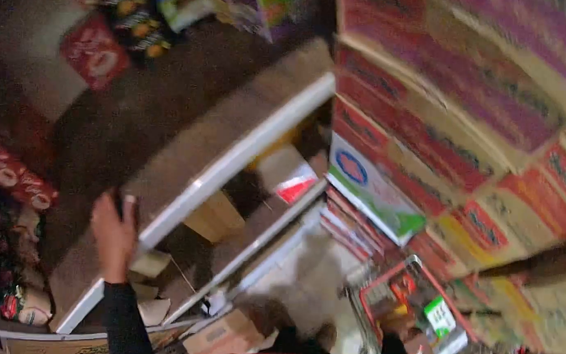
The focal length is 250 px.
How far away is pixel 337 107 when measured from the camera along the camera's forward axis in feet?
1.64

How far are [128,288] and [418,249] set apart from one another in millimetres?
741

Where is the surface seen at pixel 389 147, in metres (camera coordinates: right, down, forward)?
(0.196, -0.056, 0.435)

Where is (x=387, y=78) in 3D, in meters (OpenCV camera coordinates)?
(0.151, -0.144, 0.323)

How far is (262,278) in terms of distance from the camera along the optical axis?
1.26 meters

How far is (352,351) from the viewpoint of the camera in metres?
1.03

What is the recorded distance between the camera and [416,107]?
0.31 metres

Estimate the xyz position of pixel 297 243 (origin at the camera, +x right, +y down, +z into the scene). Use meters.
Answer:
(0.075, 0.350, 1.286)

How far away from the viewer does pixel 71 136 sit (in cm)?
43.6

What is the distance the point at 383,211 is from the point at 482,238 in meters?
0.28

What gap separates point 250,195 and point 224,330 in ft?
2.31

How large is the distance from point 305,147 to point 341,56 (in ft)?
1.60

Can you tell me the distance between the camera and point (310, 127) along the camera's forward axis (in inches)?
33.66

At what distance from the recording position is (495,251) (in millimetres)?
385

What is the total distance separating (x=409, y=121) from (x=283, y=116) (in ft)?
0.68

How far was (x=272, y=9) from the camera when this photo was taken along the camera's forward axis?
1.431 feet

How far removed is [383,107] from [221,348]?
111.2 cm

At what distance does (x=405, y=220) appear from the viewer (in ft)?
1.88
